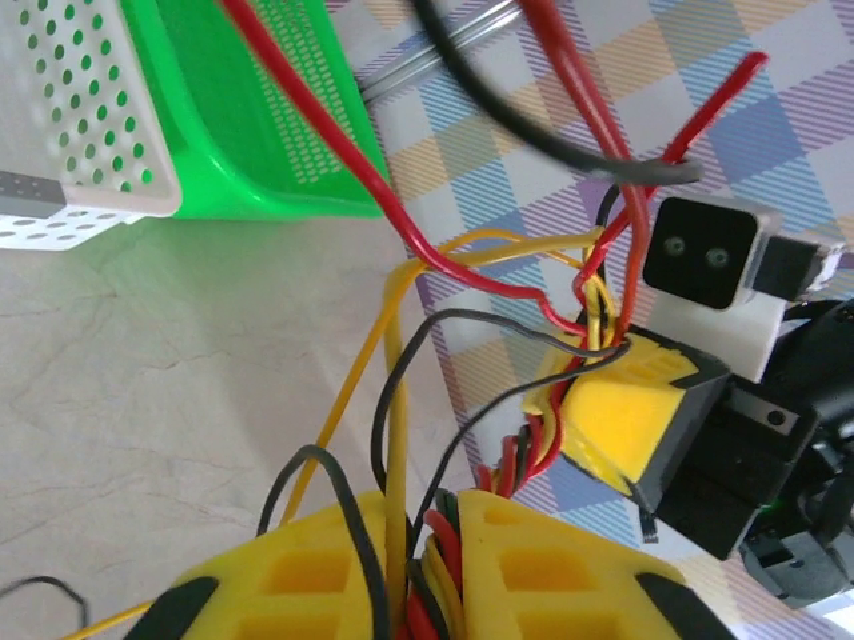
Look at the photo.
(1) Which horizontal direction in the frame should the gripper slide to get away from the grey strip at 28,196?
Solution: right
(2) Seen from the camera, does the white basket at 87,167 have to move closer or farther to get over to the grey strip?
Solution: closer
(3) Would the gripper be described as being to the right of the white basket at 87,167?
Solution: Yep.
